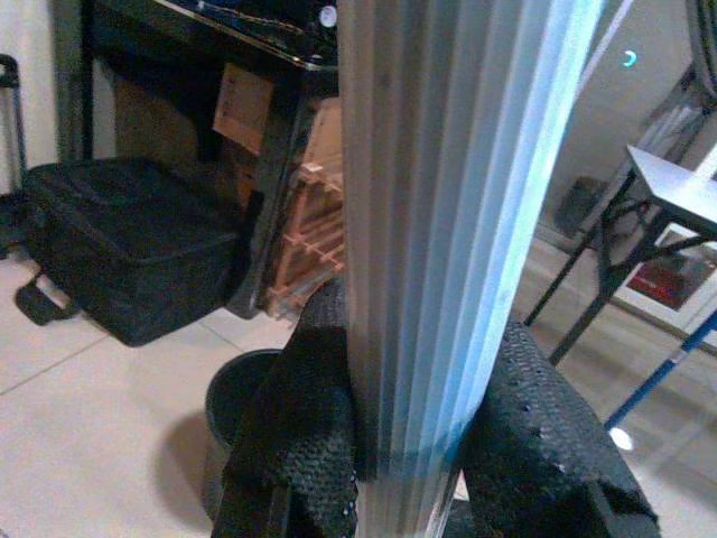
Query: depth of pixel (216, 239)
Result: About 1007 mm.
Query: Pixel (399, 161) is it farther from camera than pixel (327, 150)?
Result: No.
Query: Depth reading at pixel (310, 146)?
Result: About 1022 mm.
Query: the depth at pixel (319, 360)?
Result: About 69 mm.
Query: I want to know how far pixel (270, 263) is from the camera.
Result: About 1101 mm.
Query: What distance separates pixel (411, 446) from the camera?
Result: About 66 mm.
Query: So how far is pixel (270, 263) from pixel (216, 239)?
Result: About 149 mm.
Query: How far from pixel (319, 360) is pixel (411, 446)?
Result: About 19 mm.
